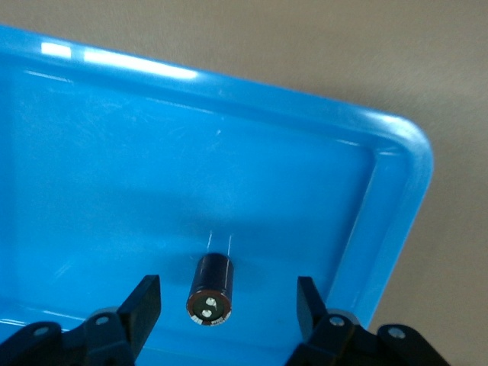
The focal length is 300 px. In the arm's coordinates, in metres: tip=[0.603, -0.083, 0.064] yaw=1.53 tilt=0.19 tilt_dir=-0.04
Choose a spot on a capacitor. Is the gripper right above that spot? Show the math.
Capacitor: at (209, 304)
Where the gripper would land: (232, 242)
Error right in the picture ≈ -0.014 m
Error up in the picture ≈ -0.021 m
Picture right, in the arm's axes = (cos(yaw), sin(yaw)) = (cos(1.53), sin(1.53)) = (0.041, 0.999)
Picture up, in the arm's axes = (-sin(yaw), cos(yaw)) = (-0.999, 0.041)
Move = error right × picture right + error up × picture up = -0.014 × (0.041, 0.999) + (-0.021) × (-0.999, 0.041) = (0.020, -0.015) m
Goal = tip + move = (0.603, -0.083) + (0.020, -0.015) = (0.623, -0.098) m
Length of the move = √(0.020² + (-0.015)²) = 0.025 m
Lined up (within 0.02 m)? 0.025 ≥ 0.02, so no
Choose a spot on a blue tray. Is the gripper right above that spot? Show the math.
Blue tray: at (136, 158)
Where the gripper would land: (232, 242)
Error right in the picture ≈ -0.066 m
Error up in the picture ≈ 0.068 m
Picture right, in the arm's axes = (cos(yaw), sin(yaw)) = (cos(1.53), sin(1.53)) = (0.041, 0.999)
Picture up, in the arm's axes = (-sin(yaw), cos(yaw)) = (-0.999, 0.041)
Move = error right × picture right + error up × picture up = -0.066 × (0.041, 0.999) + 0.068 × (-0.999, 0.041) = (-0.071, -0.063) m
Goal = tip + move = (0.603, -0.083) + (-0.071, -0.063) = (0.532, -0.146) m
Length of the move = √((-0.071)² + (-0.063)²) = 0.095 m
Lined up (within 0.02 m)? 0.095 ≥ 0.02, so no
